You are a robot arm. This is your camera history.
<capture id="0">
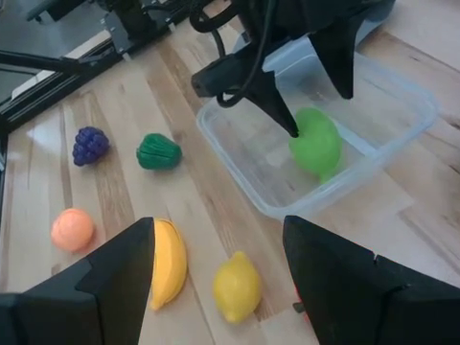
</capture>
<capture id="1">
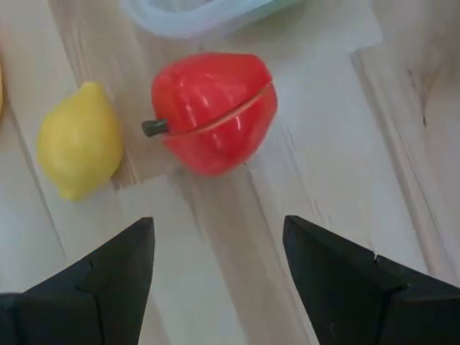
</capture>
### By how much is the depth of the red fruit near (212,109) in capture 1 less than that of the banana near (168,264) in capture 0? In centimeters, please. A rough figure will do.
18 cm

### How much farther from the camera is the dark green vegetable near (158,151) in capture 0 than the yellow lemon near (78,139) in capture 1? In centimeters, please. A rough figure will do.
25 cm

